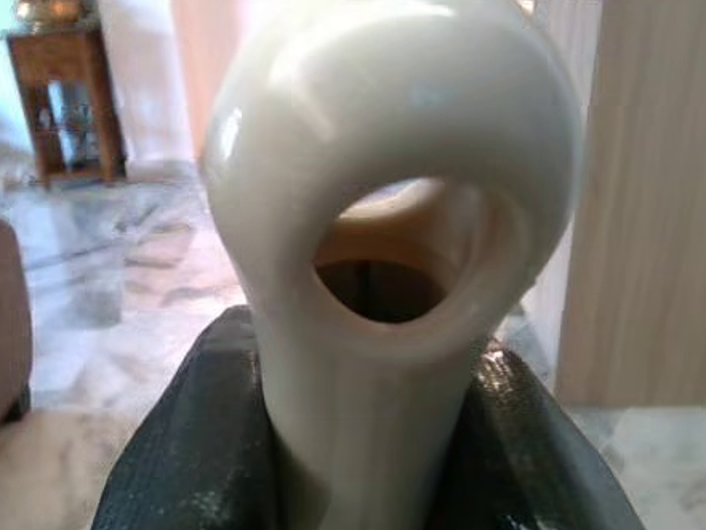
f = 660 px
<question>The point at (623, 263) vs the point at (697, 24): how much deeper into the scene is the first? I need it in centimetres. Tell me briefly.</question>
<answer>17.5 cm more distance.</answer>
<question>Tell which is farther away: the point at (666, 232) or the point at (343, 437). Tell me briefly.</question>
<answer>The point at (666, 232) is the farther one.</answer>
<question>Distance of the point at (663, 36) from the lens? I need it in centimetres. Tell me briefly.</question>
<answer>The depth is 102.9 cm.</answer>
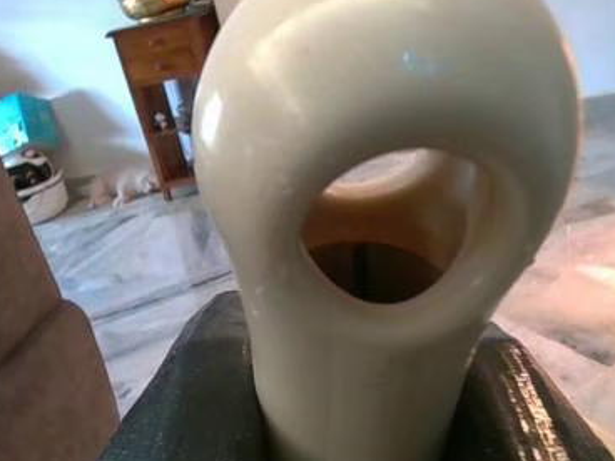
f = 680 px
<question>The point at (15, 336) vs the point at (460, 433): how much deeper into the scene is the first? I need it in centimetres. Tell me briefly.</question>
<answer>82.0 cm more distance.</answer>
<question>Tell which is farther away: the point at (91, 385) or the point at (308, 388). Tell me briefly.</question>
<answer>The point at (91, 385) is the farther one.</answer>
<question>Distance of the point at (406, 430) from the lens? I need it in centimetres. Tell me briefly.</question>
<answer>The depth is 6.4 cm.</answer>
